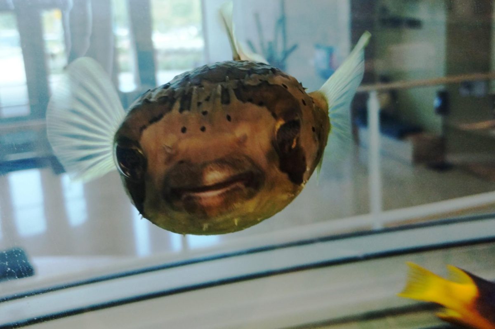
**Question:** how long is the vertical white post near column 374, row 160 actually, not in the image
(in metres)
**Answer:** 0.9 m

